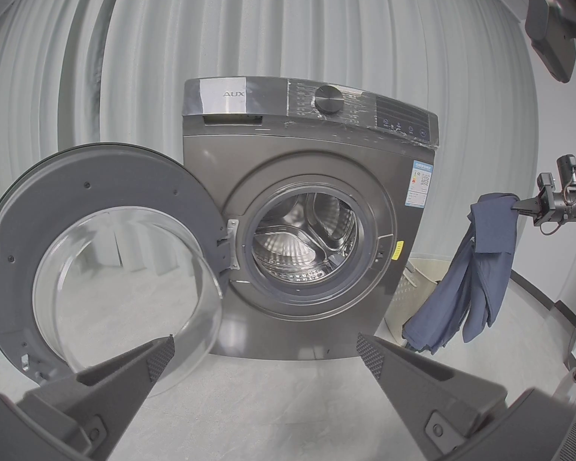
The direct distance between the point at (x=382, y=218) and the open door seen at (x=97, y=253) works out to 55.8 cm.
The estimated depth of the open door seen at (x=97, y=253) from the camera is 17.2 cm.
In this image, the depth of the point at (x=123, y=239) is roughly 20.2 cm.
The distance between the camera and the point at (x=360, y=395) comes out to 52.4 cm.
